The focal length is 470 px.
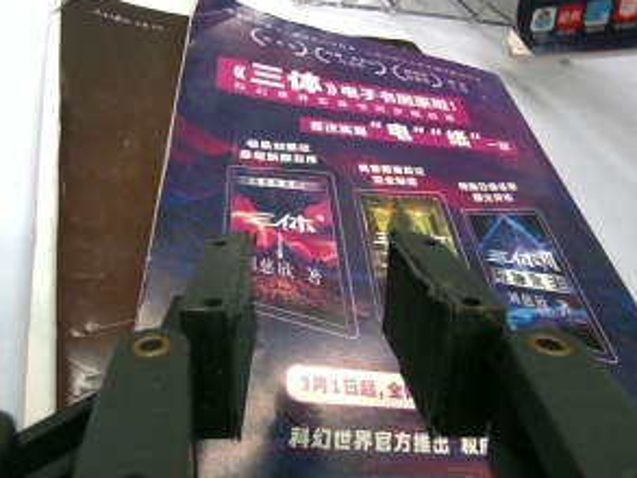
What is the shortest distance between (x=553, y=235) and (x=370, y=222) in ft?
0.269

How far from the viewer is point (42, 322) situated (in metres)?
0.120

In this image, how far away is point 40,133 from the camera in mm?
164

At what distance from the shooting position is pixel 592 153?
29.7 cm

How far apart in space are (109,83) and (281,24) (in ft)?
0.326

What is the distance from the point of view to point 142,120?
180 mm

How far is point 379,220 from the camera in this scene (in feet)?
0.573

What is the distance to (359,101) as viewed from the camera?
8.68 inches

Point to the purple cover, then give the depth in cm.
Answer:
(344,192), 17.8 cm

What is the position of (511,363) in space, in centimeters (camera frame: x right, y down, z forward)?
(2.7, 1.7, 6.8)

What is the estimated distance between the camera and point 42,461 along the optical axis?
5.8cm

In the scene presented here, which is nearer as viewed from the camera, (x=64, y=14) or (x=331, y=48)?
(x=64, y=14)

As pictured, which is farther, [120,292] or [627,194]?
[627,194]

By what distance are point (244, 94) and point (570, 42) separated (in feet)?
0.743

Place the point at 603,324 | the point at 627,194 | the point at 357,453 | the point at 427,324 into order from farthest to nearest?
the point at 627,194 → the point at 603,324 → the point at 357,453 → the point at 427,324

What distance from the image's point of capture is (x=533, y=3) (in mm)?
315

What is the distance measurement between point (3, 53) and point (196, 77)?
81 millimetres

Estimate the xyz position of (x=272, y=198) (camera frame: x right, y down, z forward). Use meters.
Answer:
(-0.016, -0.014, 0.165)
